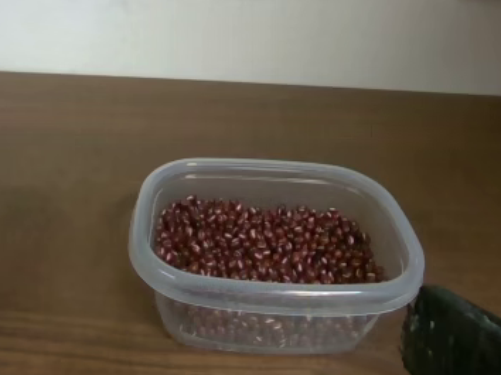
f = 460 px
**Question:** What's the depth of the bowl located at (251, 317) in this frame?
**Answer:** 23.9 centimeters

**Question:** width of the bowl located at (251, 317)?
**Answer:** 15.6 centimeters

